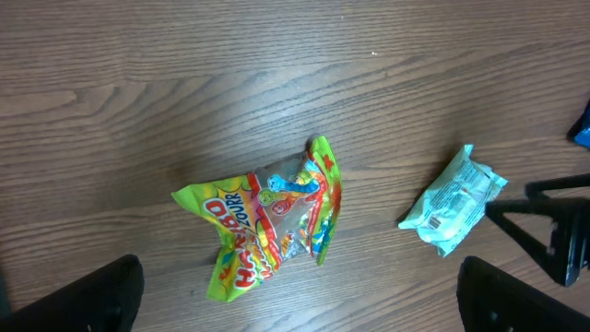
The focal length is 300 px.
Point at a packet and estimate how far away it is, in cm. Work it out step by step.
Position in the image: (447, 211)
Opposite edges: (422, 240), (486, 166)
Size in the image = √((486 − 422)² + (240 − 166)²) = 98 px
Actual size ≈ 11.8 cm
Depth = focal length × actual size / size in the image = 300 × 11.8 / 98 = 36.1 cm
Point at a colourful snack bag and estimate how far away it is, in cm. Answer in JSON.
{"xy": [271, 207], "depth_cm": 28.7}
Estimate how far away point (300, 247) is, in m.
0.335
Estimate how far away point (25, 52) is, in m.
0.274
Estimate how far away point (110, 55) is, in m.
0.288
